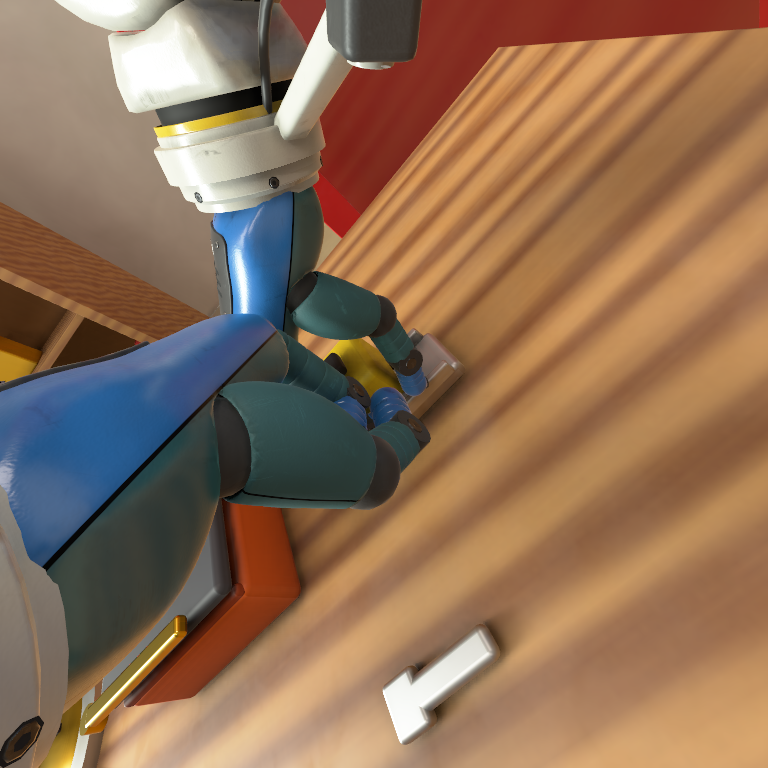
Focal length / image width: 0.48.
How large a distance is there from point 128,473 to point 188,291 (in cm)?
292.3

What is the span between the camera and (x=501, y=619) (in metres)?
0.188

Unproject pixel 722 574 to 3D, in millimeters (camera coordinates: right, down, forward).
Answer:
(128, 72, 146)

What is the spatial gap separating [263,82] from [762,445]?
8.96 inches

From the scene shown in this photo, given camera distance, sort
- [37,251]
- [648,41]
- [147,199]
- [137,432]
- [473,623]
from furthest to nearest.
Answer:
[147,199]
[37,251]
[648,41]
[473,623]
[137,432]

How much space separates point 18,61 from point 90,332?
1270 millimetres

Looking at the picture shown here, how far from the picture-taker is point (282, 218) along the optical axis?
15.2 centimetres

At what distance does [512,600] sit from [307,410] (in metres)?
0.161

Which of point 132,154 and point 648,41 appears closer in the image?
point 648,41

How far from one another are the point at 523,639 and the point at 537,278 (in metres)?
0.207

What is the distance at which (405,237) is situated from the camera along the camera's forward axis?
37.6 centimetres

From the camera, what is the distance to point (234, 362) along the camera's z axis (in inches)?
3.78

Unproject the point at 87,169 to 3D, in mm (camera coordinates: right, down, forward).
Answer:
(-1573, -1138, 2050)

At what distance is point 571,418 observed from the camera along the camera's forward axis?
0.205 metres

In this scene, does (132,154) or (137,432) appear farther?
(132,154)

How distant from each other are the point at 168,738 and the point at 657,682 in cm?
35.7

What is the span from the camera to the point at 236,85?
12.0 cm

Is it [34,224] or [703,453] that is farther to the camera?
[34,224]

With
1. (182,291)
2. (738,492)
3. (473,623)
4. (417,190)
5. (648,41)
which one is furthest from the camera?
(182,291)

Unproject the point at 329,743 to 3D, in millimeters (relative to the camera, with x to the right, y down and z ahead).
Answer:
(-31, 203, 218)

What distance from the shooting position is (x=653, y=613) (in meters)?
0.154

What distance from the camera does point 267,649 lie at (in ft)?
0.905

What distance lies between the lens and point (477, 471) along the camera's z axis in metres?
0.228
